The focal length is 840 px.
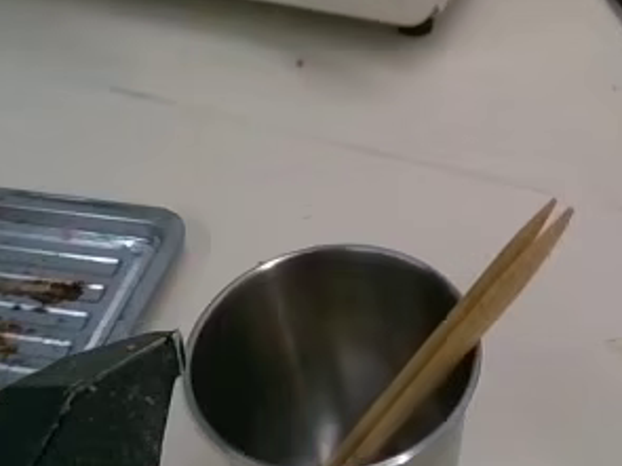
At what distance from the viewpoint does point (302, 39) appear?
0.433m

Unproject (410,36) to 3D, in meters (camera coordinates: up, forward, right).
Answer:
(0.098, 0.422, 0.051)

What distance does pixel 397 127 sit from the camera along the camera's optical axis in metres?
0.374

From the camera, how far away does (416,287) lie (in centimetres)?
20.8

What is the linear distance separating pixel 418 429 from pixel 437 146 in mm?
190

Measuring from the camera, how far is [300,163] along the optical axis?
36.3 cm

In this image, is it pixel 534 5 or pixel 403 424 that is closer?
pixel 403 424

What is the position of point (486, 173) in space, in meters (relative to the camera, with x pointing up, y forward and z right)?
(0.025, 0.343, 0.073)

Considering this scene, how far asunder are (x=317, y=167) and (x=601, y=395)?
0.160 m

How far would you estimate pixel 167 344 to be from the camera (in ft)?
0.338

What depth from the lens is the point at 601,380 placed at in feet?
0.839

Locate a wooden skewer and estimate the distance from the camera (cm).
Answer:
(458, 338), 18.2 cm

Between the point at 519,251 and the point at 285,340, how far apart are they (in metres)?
0.066

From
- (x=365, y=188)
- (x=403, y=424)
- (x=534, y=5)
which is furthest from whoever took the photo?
(x=534, y=5)

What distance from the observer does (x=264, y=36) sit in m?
0.438

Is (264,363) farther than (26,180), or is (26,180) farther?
(26,180)

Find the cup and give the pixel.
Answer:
(334, 424)

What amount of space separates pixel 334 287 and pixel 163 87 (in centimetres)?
23.3

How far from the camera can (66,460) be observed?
7.3 centimetres
